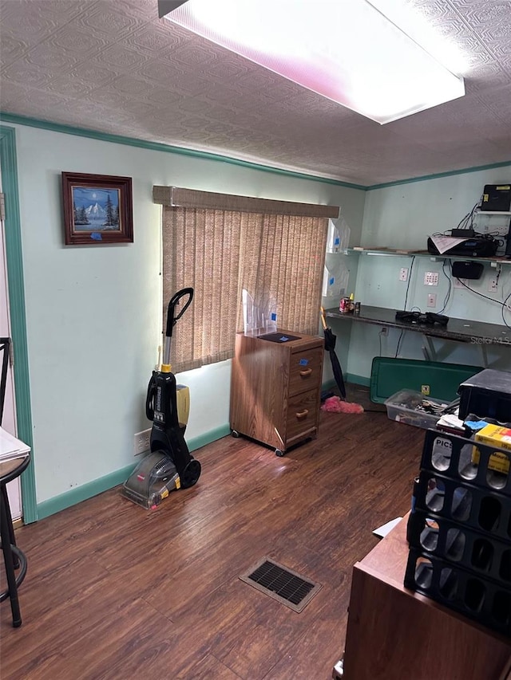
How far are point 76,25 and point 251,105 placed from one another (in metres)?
0.93

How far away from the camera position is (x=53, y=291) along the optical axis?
7.84ft

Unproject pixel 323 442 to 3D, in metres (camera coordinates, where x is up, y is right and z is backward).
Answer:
(-0.82, 0.54, -3.65)

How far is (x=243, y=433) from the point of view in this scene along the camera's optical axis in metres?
3.59

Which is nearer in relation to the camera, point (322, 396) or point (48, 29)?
point (48, 29)

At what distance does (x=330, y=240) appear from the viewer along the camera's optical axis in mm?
4312

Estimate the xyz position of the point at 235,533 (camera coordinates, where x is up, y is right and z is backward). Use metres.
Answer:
(-1.05, -0.11, -2.48)

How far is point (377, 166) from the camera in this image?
148 inches

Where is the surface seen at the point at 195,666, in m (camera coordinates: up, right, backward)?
(-1.23, -0.23, -1.72)

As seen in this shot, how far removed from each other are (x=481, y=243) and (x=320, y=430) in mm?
2061

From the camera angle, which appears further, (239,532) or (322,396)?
(322,396)

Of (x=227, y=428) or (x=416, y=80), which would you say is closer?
(x=416, y=80)

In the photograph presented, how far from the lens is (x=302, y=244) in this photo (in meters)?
3.96

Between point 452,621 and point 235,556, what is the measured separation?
1.45 meters

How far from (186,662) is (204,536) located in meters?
0.74

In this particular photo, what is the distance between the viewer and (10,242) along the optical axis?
7.10ft

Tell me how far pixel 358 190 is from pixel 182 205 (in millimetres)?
2537

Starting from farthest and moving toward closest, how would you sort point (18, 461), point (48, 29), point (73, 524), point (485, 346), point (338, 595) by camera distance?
1. point (485, 346)
2. point (73, 524)
3. point (338, 595)
4. point (18, 461)
5. point (48, 29)

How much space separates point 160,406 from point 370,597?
1.84 m

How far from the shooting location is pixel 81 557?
7.38ft

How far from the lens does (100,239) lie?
8.24 feet

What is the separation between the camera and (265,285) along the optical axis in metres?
3.67

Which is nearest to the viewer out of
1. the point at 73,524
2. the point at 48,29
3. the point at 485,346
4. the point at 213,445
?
the point at 48,29
